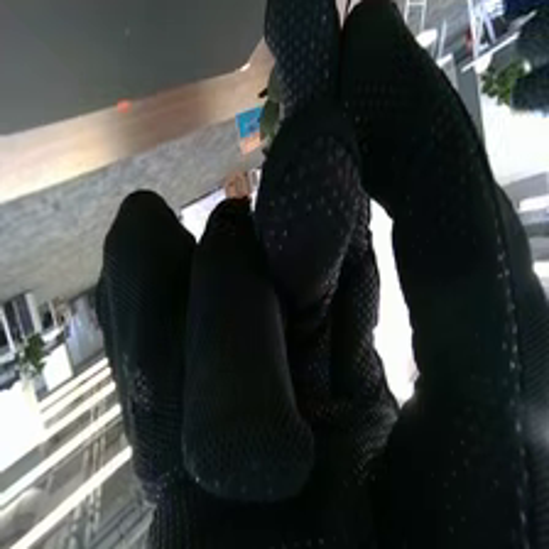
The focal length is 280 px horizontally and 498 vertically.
Estimate depth: the spot at pixel (150,99). [cm] Answer: 26.5 cm
Would you say the spot at pixel (214,84) or the spot at pixel (253,28) is farther from the camera? Answer: the spot at pixel (214,84)
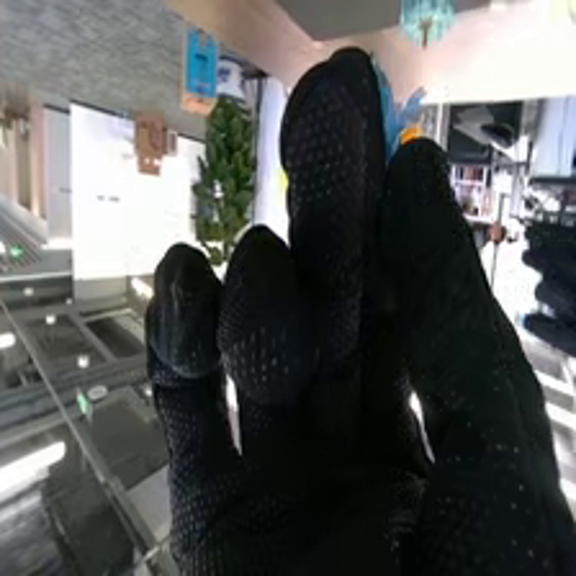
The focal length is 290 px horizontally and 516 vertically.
Estimate depth: the spot at pixel (399,39). [cm] Answer: 36.9 cm
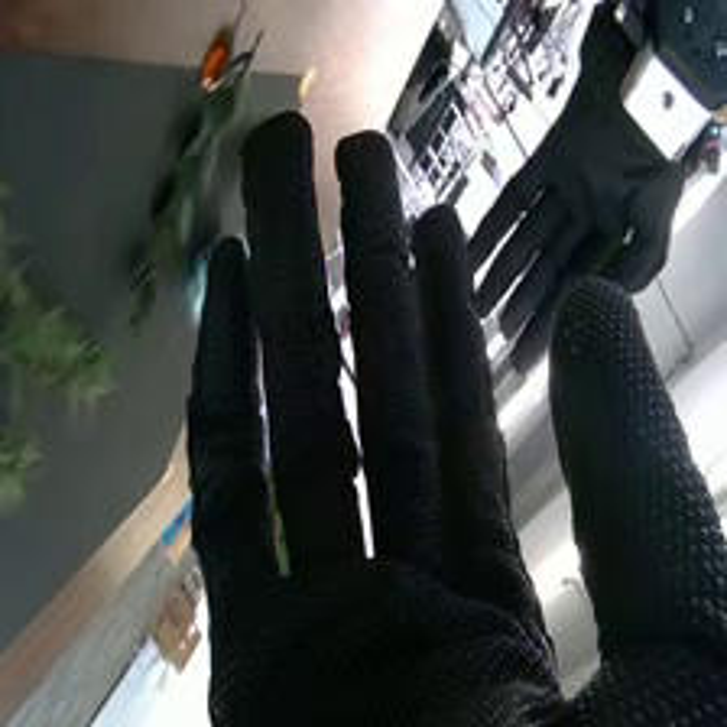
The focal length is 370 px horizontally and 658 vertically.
Estimate depth: the spot at pixel (89,352). [cm] Answer: 18.7 cm
